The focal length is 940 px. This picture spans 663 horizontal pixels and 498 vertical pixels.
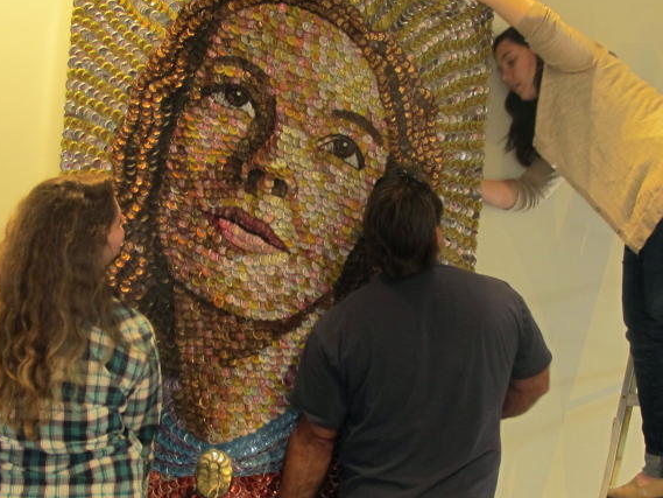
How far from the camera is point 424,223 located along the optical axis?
196 centimetres

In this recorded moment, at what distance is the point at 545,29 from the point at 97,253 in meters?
1.22

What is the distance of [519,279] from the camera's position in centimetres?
254

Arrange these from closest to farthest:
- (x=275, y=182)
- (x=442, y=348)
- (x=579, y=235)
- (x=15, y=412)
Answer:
(x=15, y=412)
(x=442, y=348)
(x=275, y=182)
(x=579, y=235)

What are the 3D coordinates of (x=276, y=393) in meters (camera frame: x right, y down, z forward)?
(-0.13, 0.34, 2.19)

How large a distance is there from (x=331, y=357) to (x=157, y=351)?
1.14 feet

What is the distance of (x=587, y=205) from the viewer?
2.65 m

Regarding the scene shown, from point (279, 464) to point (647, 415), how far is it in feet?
2.85

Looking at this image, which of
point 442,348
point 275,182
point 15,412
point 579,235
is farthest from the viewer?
point 579,235

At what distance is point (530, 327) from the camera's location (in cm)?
201

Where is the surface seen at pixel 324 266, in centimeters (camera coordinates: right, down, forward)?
(-2, 4, 225)

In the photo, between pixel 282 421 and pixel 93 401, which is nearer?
pixel 93 401

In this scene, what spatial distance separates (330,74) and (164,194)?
50 cm

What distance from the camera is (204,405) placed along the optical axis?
2138 mm

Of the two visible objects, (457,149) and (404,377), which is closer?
(404,377)

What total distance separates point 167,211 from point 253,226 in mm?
199

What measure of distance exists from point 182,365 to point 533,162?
1.09 metres

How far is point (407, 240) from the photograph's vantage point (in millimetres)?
1931

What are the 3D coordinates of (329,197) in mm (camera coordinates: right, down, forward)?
(-4, -122, 2272)

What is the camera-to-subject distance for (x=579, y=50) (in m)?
2.30

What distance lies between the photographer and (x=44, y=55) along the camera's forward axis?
7.06 feet

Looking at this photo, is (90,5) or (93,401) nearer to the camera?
(93,401)

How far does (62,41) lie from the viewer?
7.09ft
